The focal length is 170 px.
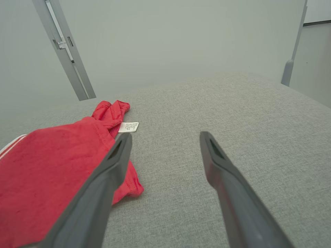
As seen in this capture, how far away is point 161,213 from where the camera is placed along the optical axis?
175 millimetres

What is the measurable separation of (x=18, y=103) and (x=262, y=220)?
924 millimetres

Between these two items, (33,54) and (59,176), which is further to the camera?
(33,54)

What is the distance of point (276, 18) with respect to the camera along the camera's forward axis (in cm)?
70.4

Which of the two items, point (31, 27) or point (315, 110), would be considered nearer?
point (315, 110)

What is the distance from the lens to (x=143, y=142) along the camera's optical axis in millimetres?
258

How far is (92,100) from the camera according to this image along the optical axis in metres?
0.425

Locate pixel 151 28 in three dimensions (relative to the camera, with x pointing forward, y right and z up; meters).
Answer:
(0.641, -0.052, 0.363)

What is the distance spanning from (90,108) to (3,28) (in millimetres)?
523

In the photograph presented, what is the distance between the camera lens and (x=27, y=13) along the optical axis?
0.540 metres

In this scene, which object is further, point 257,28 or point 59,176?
point 257,28

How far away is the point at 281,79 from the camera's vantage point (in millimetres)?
870

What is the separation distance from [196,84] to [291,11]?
0.641 m

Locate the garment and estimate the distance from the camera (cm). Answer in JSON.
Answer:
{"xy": [25, 178], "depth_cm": 18.2}

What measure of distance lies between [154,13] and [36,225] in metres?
0.686

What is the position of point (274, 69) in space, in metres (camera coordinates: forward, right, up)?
(0.832, 0.529, 0.264)

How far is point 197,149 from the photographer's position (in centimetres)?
23.6

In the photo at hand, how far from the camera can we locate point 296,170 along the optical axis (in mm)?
196
